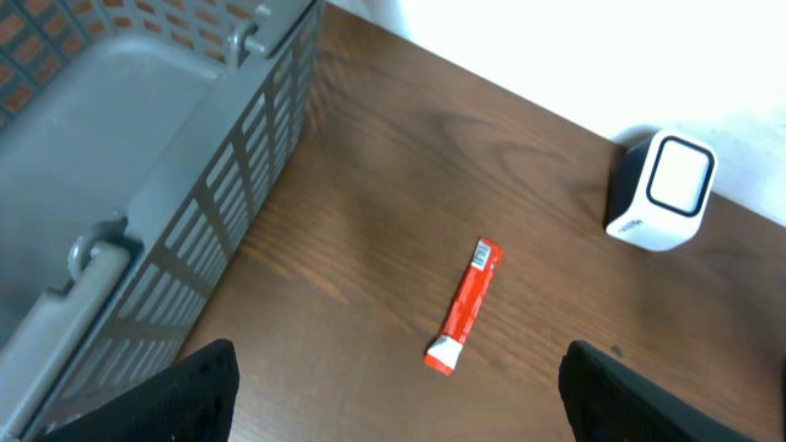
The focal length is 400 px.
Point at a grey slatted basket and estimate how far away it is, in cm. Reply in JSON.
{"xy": [154, 86], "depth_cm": 42.2}
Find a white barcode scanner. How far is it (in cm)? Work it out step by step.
Pixel: (665, 176)
Edges: (642, 246), (677, 133)
Span in pixels = sqrt((677 - 642)^2 + (246 - 133)^2) = 118 px
Actual span ≈ 14.0 cm
Distance from the camera = focal length * actual span / span in pixels = 400 * 14.0 / 118 = 47.5 cm
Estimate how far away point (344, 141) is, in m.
0.47
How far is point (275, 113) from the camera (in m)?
0.27
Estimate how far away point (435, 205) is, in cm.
46.8
